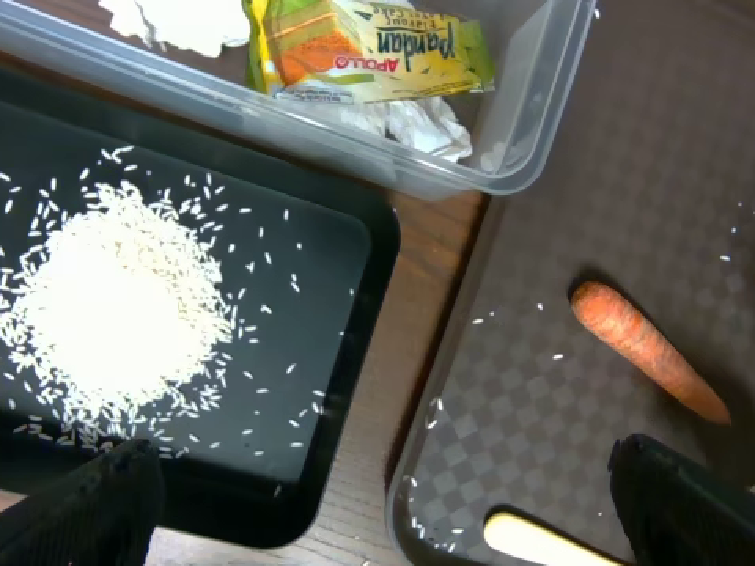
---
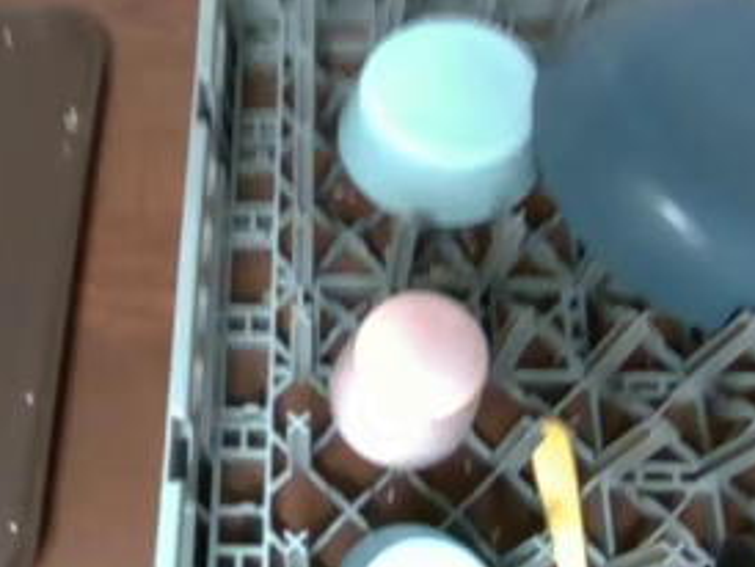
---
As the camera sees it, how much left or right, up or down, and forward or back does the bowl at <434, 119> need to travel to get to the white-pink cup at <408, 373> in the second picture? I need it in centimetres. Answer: 2.9 centimeters left, 12.3 centimeters down, 8.6 centimeters back
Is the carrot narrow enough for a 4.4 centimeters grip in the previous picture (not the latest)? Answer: yep
